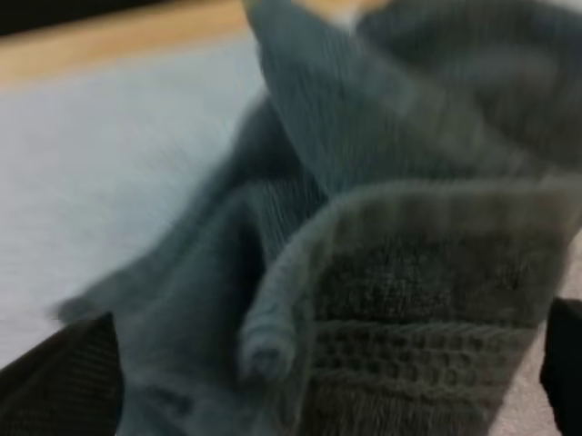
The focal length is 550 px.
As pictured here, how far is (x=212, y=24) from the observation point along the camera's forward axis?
309mm

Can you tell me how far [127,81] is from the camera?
30.2 cm

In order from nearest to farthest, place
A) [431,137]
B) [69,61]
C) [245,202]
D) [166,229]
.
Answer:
[431,137] < [245,202] < [166,229] < [69,61]

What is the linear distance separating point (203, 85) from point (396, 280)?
0.634ft

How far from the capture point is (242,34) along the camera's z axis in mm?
302

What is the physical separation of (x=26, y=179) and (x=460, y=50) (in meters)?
0.218

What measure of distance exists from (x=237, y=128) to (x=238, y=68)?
0.038m

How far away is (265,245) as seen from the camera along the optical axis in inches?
6.40

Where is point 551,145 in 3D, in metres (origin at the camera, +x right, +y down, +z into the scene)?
(0.107, -0.034, 0.236)

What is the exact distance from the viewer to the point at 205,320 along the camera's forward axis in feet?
0.506

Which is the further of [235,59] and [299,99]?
[235,59]

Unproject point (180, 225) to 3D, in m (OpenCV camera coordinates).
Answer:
(-0.053, 0.000, 0.249)

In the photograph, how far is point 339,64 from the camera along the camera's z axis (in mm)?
148

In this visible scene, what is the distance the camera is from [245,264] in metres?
0.162

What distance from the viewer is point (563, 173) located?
0.758 feet

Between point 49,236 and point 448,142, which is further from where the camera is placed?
point 49,236

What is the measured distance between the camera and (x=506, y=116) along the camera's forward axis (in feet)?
0.615

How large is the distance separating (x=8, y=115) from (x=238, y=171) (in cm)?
18.8

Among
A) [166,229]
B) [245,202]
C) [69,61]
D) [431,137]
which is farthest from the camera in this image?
[69,61]

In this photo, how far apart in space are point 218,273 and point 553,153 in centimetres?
15.7

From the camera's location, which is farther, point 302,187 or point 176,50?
point 176,50

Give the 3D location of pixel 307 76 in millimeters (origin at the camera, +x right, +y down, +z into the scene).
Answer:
(3, -40, 148)

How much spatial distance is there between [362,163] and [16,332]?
0.187m
